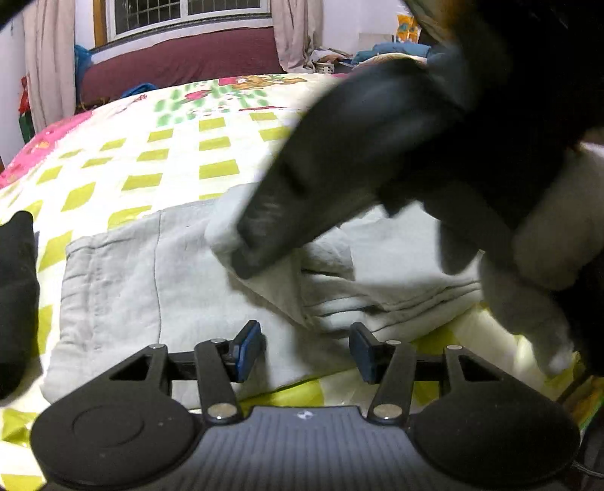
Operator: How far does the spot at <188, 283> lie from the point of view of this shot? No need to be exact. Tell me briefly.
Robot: From the viewpoint of this photo, the spot at <188, 283> is 8 inches away.
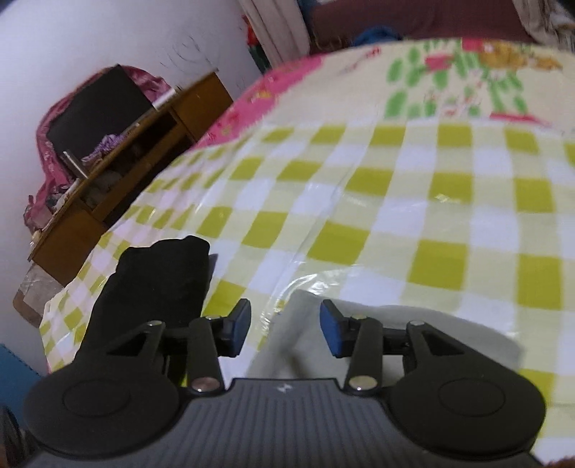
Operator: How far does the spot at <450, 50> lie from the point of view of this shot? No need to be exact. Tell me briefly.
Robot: From the viewpoint of this photo, the spot at <450, 50> is 20 inches away.
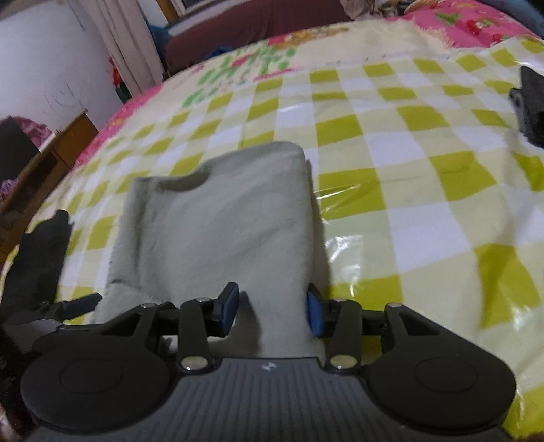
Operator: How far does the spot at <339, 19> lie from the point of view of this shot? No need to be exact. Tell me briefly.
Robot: From the viewpoint of this photo, the spot at <339, 19> is 51 inches away.
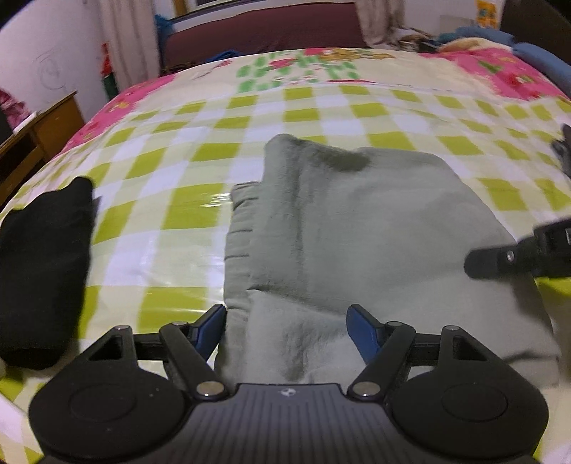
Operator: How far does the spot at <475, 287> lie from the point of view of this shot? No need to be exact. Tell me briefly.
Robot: From the viewpoint of this photo, the spot at <475, 287> is 5 inches away.
